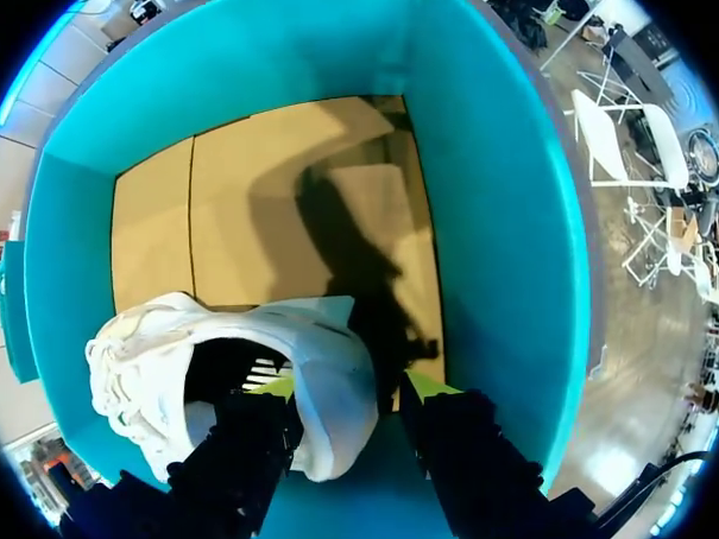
### I want to know how far the shoebox seen at [489, 200] is from the camera.
A) 5.4 centimetres B) 10.3 centimetres
B

### Depth reading at the flat brown cardboard liner seen at [276, 188]?
A) 77.0 centimetres B) 19.2 centimetres C) 38.5 centimetres D) 9.6 centimetres
B

### how far away is point [496, 252] from the camera in this shot
A) 6.3 centimetres B) 10.5 centimetres C) 17.4 centimetres
B

